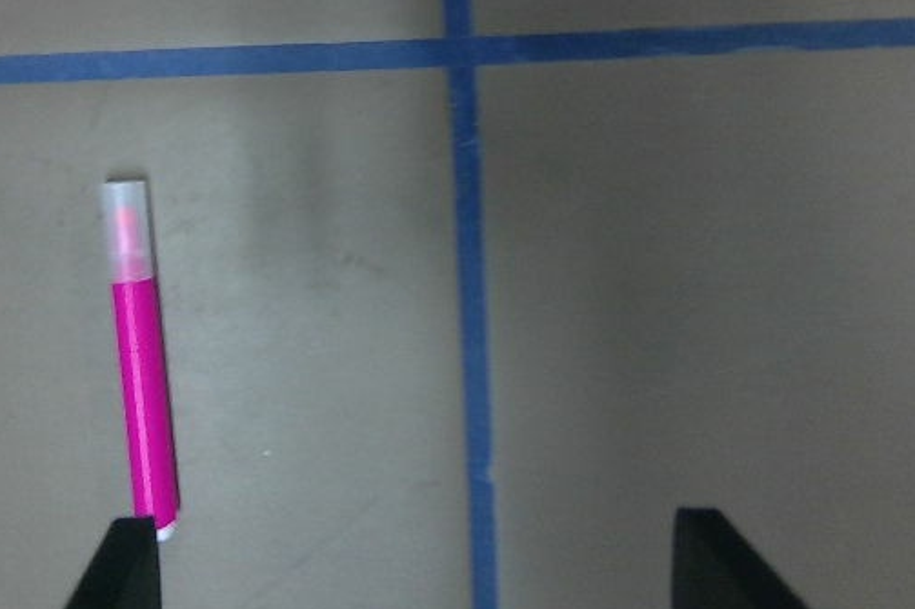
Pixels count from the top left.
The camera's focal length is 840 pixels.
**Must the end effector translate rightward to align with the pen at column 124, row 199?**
no

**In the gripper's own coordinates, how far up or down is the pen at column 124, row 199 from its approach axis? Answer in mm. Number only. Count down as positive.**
-52

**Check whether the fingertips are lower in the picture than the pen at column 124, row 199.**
yes

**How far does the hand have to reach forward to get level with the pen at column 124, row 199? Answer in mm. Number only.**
146

